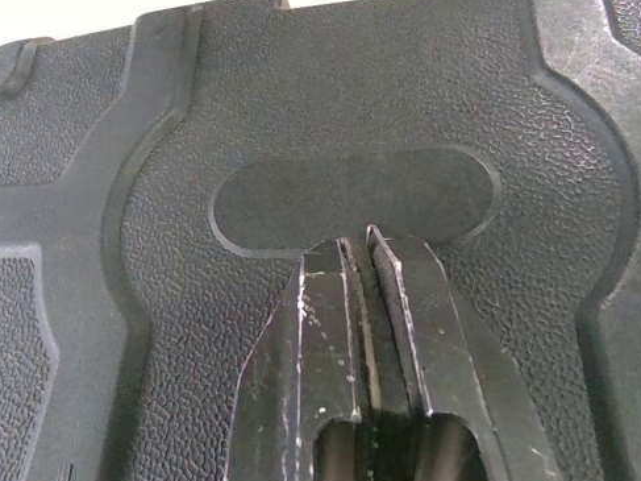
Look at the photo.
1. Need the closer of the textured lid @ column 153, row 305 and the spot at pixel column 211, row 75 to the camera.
the textured lid @ column 153, row 305
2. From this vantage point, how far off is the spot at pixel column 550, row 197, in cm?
around 11.4 centimetres
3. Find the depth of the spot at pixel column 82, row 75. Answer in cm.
around 16.0 centimetres
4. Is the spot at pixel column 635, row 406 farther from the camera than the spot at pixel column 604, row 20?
nope
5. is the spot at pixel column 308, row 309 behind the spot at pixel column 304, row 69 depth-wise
nope
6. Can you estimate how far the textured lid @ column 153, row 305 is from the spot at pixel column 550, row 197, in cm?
around 9.2 centimetres
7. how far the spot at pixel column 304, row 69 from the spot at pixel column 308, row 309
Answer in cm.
around 9.4 centimetres
